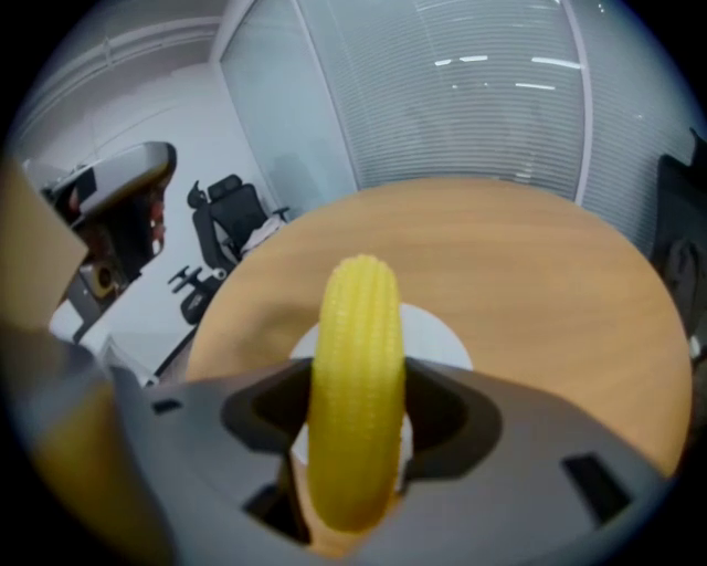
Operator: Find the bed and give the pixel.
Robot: I can't answer that: there isn't a bed in the photo.
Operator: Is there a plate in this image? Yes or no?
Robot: Yes.
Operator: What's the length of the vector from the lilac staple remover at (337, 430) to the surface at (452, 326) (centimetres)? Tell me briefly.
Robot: I can't find the lilac staple remover in this picture.
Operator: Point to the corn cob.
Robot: (357, 387)
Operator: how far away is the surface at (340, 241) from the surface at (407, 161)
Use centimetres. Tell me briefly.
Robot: My estimate is 63.5 cm.
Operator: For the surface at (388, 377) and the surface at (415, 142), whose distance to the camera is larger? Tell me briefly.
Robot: Farther: the surface at (415, 142)
